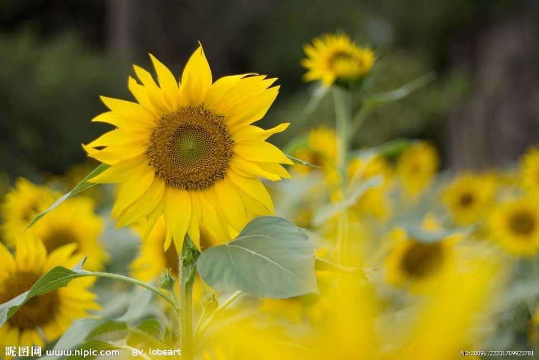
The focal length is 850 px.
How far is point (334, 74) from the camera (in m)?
1.23
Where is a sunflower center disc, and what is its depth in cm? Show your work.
Pixel: (190, 148)
Opposite edges: (155, 172), (225, 124)
Span in the image = sqrt((225 - 155)^2 + (172 - 124)^2) = 85 px
True span: about 7.3 cm
Distance = focal length * true span / span in the image = 850 * 7.3 / 85 = 73.0 cm
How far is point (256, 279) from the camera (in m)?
0.63
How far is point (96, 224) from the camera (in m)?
1.27
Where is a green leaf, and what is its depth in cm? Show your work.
Pixel: (263, 261)
Opposite edges: (196, 265), (313, 257)
Span in the image = sqrt((313 - 196)^2 + (265 - 257)^2) = 117 px
True span: about 8.9 cm
Distance = focal length * true span / span in the image = 850 * 8.9 / 117 = 64.7 cm
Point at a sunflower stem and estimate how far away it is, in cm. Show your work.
Pixel: (342, 162)
Opposite edges: (340, 88), (343, 263)
Span in the image = sqrt((343 - 340)^2 + (263 - 88)^2) = 175 px
True span: about 25.9 cm
Distance = focal length * true span / span in the image = 850 * 25.9 / 175 = 125.8 cm
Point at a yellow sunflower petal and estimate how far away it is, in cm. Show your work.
Pixel: (176, 215)
Opposite edges: (176, 248), (177, 189)
Span in the image = sqrt((177 - 176)^2 + (248 - 189)^2) = 59 px
True span: about 4.9 cm
Distance = focal length * true span / span in the image = 850 * 4.9 / 59 = 70.6 cm
